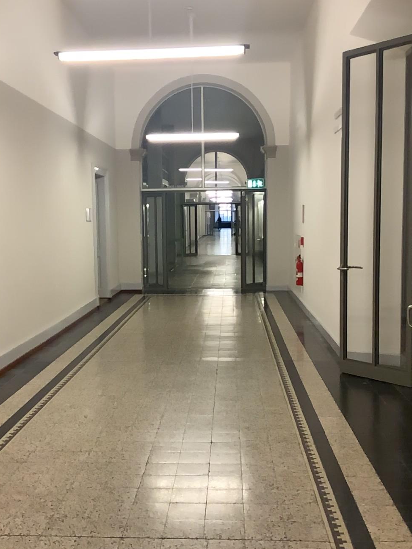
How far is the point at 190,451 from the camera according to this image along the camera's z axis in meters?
4.39

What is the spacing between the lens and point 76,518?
3434 mm

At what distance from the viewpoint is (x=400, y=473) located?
404cm

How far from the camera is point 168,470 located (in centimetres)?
408

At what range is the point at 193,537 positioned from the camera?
10.6 feet

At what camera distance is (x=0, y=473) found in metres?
4.00

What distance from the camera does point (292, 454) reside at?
14.2 feet

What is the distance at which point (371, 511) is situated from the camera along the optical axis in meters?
3.52

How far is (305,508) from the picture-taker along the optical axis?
356 centimetres
